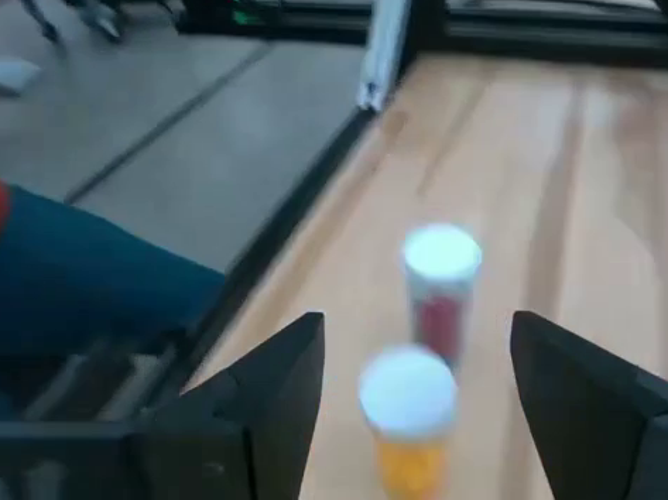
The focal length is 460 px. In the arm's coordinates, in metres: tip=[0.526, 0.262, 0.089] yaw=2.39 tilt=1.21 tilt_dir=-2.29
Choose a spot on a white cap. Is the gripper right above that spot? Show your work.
White cap: pixel (408, 387)
Where the gripper would land: (410, 378)
Offset right in the picture ≈ -0.001 m
Offset up in the picture ≈ -0.002 m
Picture right, in the arm's axes = (cos(yaw), sin(yaw)) = (cos(2.39), sin(2.39)) = (-0.731, 0.683)
Picture up, in the arm's axes = (-sin(yaw), cos(yaw)) = (-0.683, -0.731)
Move = offset right × picture right + offset up × picture up = -0.001 × (-0.731, 0.683) + (-0.002) × (-0.683, -0.731) = (0.002, 0.001) m
New position = tip + move = (0.526, 0.262) + (0.002, 0.001) = (0.528, 0.263) m
Length of the move = √(0.002² + 0.001²) = 0.002 m
Lined up (within 0.02 m)? 0.002 < 0.02, so yes
